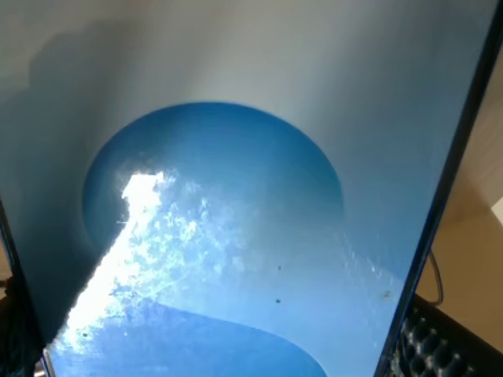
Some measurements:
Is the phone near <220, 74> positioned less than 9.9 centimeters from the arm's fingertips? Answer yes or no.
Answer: Yes
